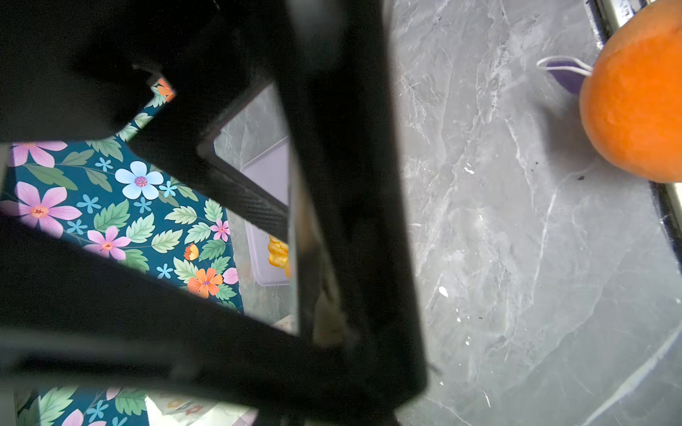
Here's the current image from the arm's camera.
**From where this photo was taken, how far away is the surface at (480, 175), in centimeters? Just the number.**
28.1

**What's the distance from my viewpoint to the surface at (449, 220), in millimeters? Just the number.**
305

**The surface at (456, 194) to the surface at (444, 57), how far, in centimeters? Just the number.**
15.9

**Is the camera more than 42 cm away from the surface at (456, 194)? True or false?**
False

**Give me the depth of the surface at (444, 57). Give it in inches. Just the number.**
11.6

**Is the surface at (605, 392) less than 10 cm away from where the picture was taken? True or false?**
False

